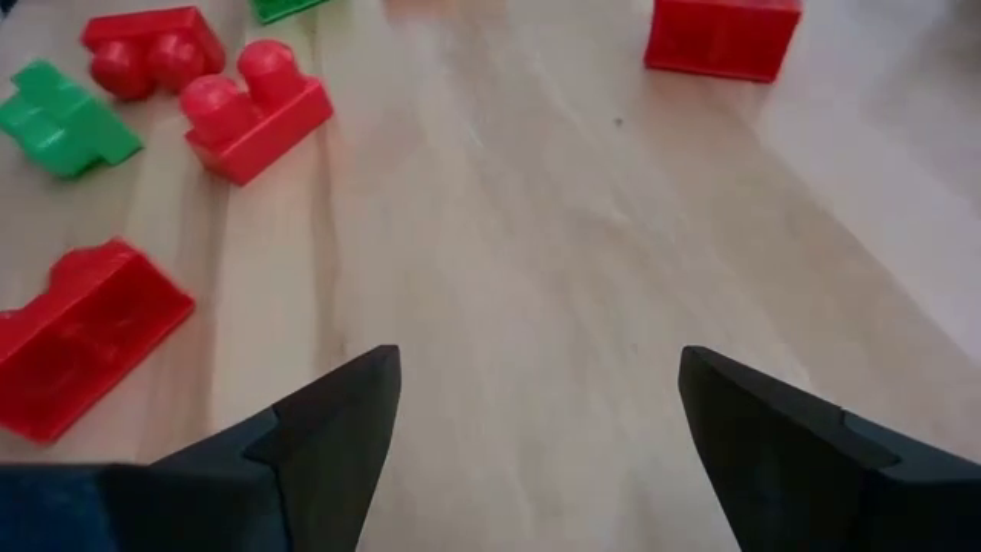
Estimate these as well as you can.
Operator: Within the frame, could more equal-width items be lined up side by side to the right of the green block @ x=69, y=132 than to its left?
Options: no | yes
Robot: yes
Operator: Seen from the camera, does reaching the green block @ x=69, y=132 from its left put the hand between the short red block @ x=250, y=123 and the green block @ x=69, y=132?
Options: no | yes
Robot: no
